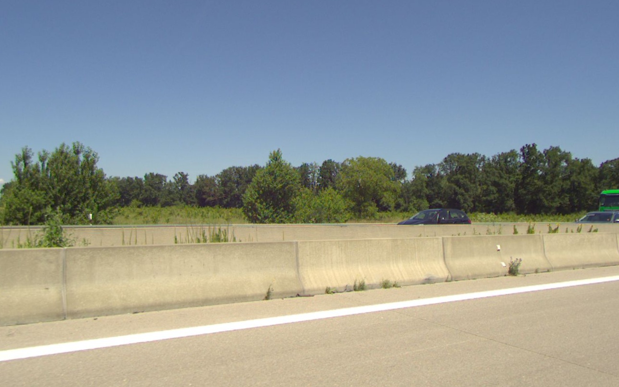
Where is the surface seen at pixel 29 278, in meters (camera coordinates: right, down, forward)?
(-3.39, 0.99, 5.45)

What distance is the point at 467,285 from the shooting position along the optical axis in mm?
8659

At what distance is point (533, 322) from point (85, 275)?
5.68m

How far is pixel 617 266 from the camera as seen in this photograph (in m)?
12.0

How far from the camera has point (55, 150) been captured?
2670 centimetres

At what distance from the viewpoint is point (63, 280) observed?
18.5 ft

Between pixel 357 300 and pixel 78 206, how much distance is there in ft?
84.9

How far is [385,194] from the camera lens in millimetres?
79518

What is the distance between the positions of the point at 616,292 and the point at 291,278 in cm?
549

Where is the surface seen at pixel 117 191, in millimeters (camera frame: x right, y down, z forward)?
(-12313, -115, 29321)

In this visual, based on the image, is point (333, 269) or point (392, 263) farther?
point (392, 263)

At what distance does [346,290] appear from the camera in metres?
7.94

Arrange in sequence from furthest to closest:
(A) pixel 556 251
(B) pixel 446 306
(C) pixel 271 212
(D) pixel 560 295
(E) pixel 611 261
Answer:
(C) pixel 271 212 → (E) pixel 611 261 → (A) pixel 556 251 → (D) pixel 560 295 → (B) pixel 446 306

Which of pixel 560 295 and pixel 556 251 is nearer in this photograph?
pixel 560 295

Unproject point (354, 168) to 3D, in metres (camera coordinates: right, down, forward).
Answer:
(7.01, -3.92, 76.96)

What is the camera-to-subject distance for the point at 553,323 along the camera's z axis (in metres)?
6.18

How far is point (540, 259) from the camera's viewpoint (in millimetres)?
11555

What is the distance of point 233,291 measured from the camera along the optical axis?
6.82 meters

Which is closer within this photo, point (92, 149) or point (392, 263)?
point (392, 263)

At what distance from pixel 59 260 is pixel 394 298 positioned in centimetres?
472

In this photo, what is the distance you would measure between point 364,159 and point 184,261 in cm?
7371

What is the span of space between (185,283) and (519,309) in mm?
4698

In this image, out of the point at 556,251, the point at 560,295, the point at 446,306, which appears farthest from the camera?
the point at 556,251
